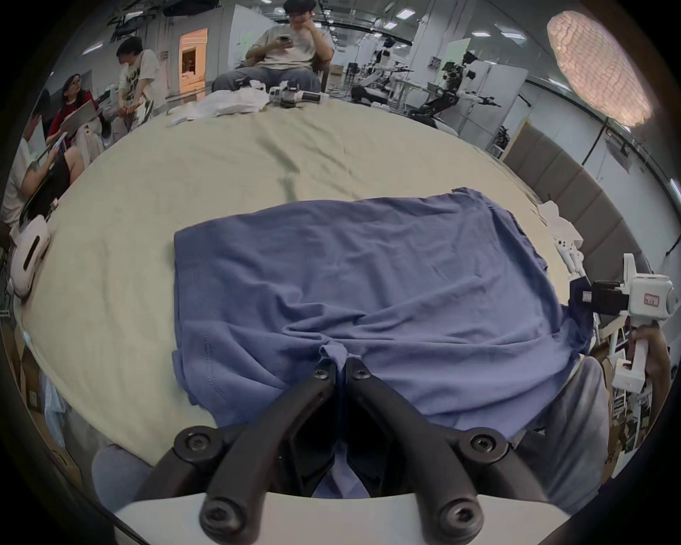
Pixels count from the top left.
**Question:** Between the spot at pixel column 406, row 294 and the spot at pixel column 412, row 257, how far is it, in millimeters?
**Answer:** 52 millimeters

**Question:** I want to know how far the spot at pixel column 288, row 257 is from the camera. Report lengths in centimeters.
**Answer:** 17.6 centimeters

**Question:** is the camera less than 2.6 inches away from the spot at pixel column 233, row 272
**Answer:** no

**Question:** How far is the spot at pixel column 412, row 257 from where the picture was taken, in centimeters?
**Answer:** 21.4 centimeters

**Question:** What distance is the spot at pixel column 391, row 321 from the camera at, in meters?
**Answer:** 0.161 meters

